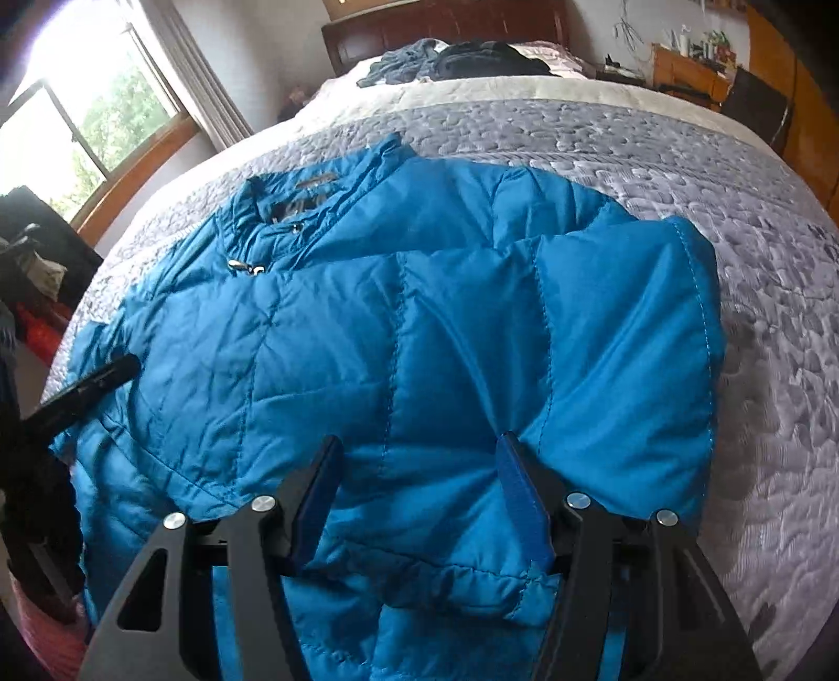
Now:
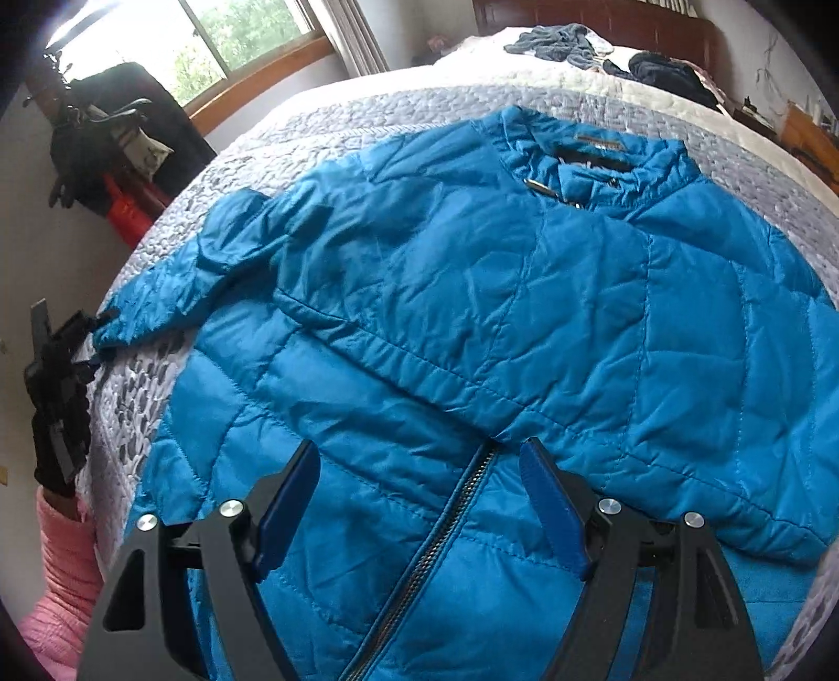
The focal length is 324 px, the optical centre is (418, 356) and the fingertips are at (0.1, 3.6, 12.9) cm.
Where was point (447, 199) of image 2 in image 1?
[168, 311]
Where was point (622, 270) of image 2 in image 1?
[246, 324]
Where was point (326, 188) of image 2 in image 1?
[125, 316]
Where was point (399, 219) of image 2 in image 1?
[143, 341]
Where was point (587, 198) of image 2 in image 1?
[269, 258]
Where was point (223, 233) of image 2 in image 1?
[78, 367]
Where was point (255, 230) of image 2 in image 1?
[92, 362]
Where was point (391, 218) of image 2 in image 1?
[141, 342]
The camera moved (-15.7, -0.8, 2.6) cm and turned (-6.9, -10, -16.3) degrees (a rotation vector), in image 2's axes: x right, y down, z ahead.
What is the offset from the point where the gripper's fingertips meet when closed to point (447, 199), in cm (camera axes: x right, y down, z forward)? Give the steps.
Match in image 1: (168, 311)
Lens distortion: too large to triangulate
Depth ~ 19.0 cm
Right of the camera ~ 1.9 cm
Down from the camera ~ -10.1 cm
Offset = (right, down, depth) - fingertips = (1.9, -10.1, 19.0) - (0.1, 3.6, 12.9) = (1.8, -13.7, 6.1) cm
If I closed now, would that point be between the fingertips? no
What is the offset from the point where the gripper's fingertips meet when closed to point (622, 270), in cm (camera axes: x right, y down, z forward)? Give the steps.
Match in image 1: (246, 324)
Lens distortion: too large to triangulate
Depth ~ 13.9 cm
Right of the camera ~ 10.6 cm
Down from the camera ~ -4.5 cm
Offset = (right, down, depth) - fingertips = (10.6, -4.5, 13.9) - (0.1, 3.6, 12.9) = (10.5, -8.1, 1.0) cm
If I closed now, would that point be between the fingertips? no
